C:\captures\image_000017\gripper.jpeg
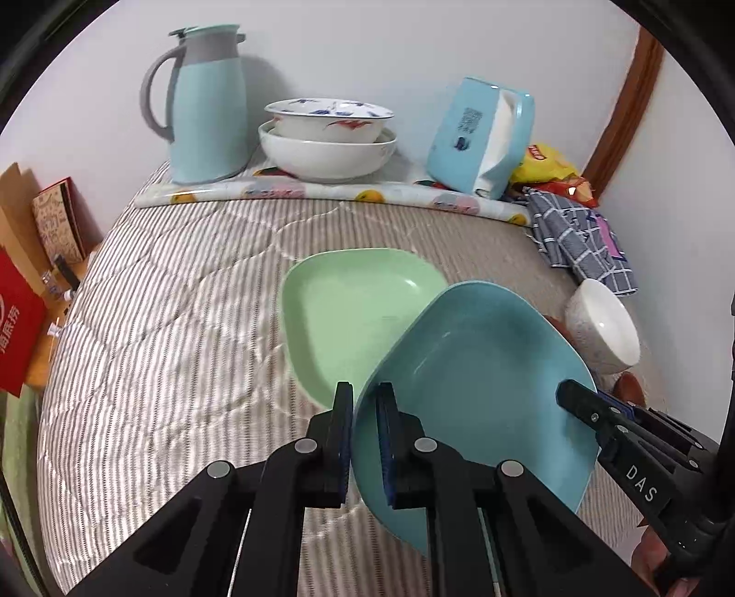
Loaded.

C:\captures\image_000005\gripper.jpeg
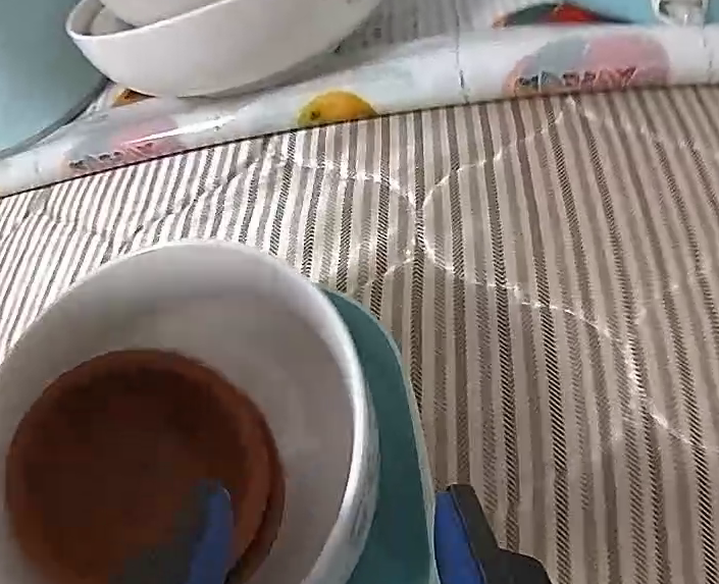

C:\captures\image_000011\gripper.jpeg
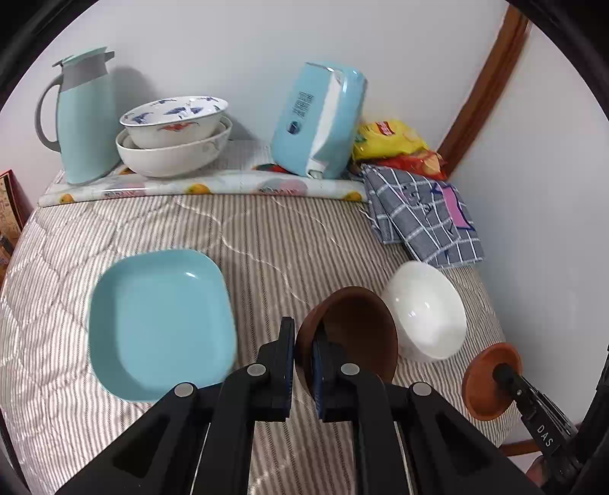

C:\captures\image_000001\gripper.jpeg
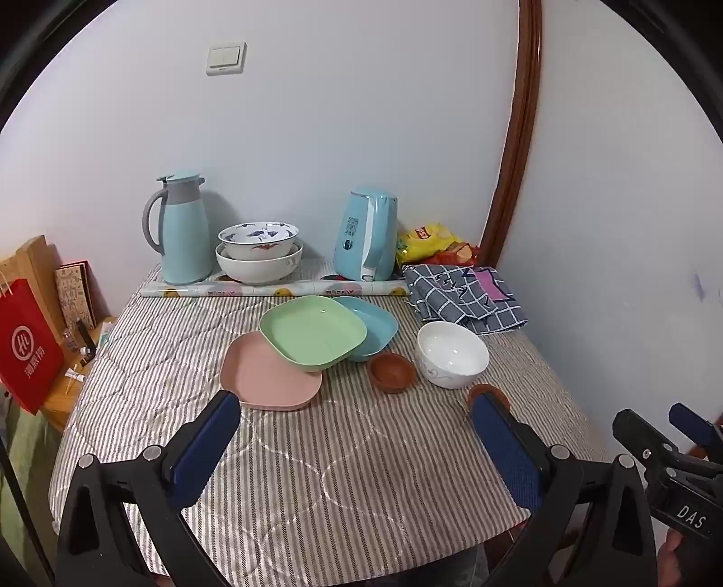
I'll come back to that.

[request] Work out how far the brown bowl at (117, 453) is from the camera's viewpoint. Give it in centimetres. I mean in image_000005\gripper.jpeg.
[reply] 15.8
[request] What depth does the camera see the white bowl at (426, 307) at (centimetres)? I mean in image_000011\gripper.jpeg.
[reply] 27.1
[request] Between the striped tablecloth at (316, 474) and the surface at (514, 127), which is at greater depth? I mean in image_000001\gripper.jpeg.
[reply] surface at (514, 127)
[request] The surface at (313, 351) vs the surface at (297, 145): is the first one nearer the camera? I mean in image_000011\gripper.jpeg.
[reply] Yes.
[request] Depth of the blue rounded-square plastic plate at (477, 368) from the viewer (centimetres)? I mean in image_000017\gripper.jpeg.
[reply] 14.8
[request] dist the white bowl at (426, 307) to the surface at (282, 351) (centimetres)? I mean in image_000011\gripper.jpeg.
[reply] 25.0
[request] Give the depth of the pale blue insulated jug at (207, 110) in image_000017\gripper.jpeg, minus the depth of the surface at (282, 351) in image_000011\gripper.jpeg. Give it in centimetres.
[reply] 15.3
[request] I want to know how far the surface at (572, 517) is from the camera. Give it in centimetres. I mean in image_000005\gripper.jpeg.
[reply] 17.8
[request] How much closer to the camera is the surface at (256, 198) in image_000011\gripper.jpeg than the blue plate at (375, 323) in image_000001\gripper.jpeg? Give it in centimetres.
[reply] 17.0
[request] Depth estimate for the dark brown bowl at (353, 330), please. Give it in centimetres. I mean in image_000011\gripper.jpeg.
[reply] 13.5
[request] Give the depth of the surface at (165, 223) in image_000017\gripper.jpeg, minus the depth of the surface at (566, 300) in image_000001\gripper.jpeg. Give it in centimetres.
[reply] -28.2
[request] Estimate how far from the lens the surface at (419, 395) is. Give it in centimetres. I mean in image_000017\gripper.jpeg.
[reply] 13.4
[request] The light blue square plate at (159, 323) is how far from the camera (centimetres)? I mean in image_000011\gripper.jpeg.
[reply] 19.1
